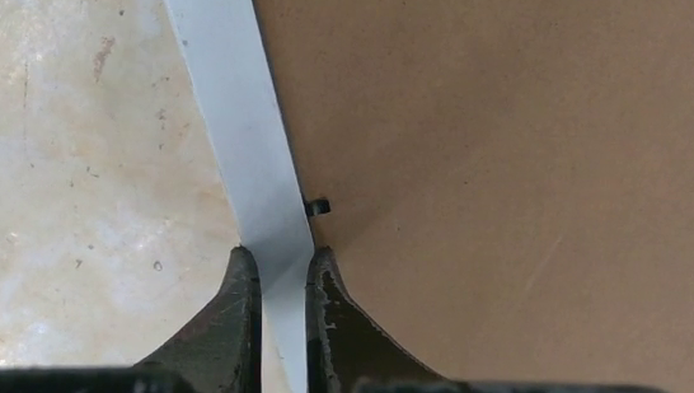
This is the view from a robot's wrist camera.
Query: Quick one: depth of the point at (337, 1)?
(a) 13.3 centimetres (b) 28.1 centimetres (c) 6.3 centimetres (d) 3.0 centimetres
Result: (a) 13.3 centimetres
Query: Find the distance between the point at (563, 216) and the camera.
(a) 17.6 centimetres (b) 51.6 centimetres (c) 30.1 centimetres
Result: (a) 17.6 centimetres
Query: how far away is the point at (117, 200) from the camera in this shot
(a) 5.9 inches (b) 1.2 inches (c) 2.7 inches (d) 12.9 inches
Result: (a) 5.9 inches
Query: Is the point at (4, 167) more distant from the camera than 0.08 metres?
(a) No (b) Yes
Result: (b) Yes
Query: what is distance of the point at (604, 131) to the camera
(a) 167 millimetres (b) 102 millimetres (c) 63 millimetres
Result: (a) 167 millimetres
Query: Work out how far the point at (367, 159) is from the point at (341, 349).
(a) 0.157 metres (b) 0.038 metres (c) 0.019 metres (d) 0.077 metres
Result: (d) 0.077 metres
